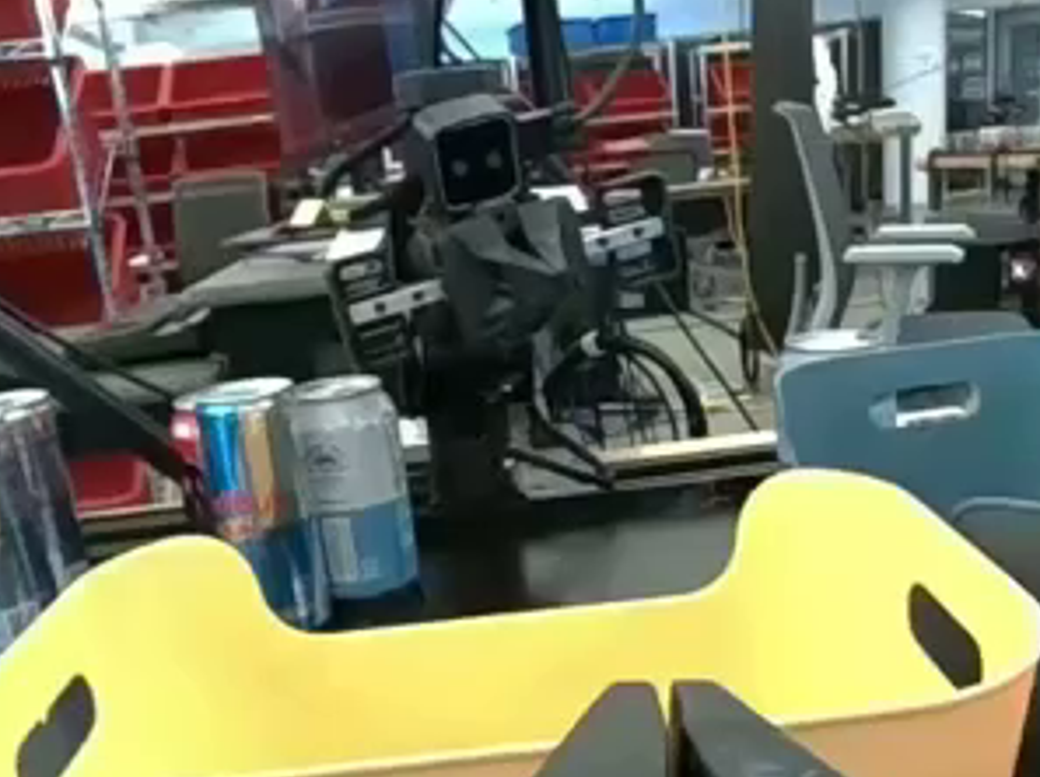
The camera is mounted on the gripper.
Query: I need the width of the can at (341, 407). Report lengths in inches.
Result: approximately 2.3 inches
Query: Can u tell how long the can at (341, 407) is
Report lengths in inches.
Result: approximately 4.9 inches
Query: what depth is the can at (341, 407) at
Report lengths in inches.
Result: approximately 24.3 inches
